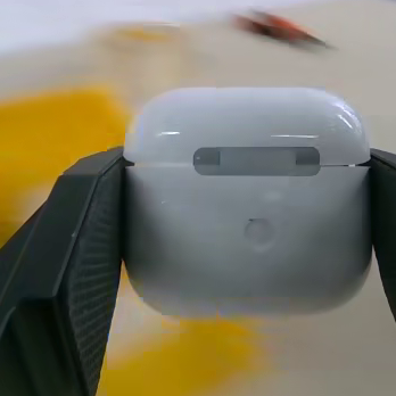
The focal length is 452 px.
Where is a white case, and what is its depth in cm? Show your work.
Position in the image: (248, 202)
Edge pixels: (127, 203), (369, 200)
Size in the image = sqrt((369 - 127)^2 + (203 - 200)^2) = 242 px
True size ≈ 4.9 cm
Depth = focal length * true size / size in the image = 452 * 4.9 / 242 = 9.2 cm
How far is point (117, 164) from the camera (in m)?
0.089
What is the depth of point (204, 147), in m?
0.087
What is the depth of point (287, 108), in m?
0.088
